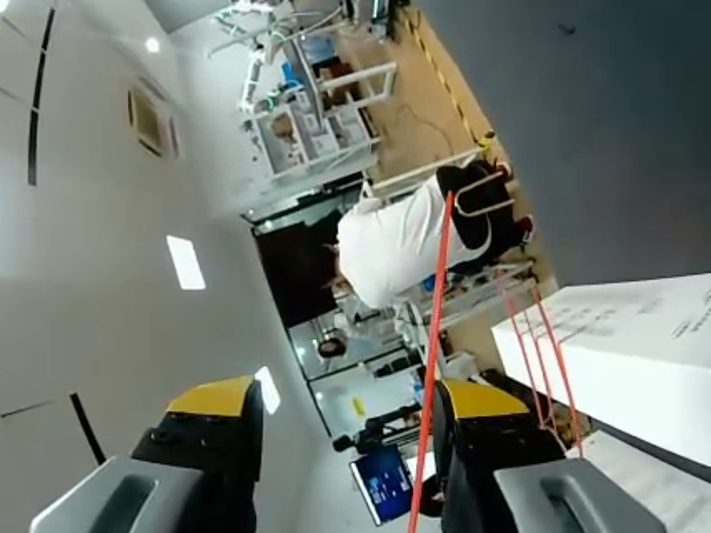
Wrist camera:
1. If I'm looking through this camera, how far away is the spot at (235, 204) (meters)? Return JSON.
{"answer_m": 4.672}
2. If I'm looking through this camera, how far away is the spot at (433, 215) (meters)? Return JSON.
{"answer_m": 1.316}
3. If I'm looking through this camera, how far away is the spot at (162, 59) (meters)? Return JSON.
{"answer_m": 3.948}
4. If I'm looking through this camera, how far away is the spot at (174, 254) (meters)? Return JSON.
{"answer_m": 3.278}
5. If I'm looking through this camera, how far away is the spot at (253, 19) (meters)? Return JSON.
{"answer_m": 3.951}
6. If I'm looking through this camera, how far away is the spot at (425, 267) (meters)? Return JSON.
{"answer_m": 1.377}
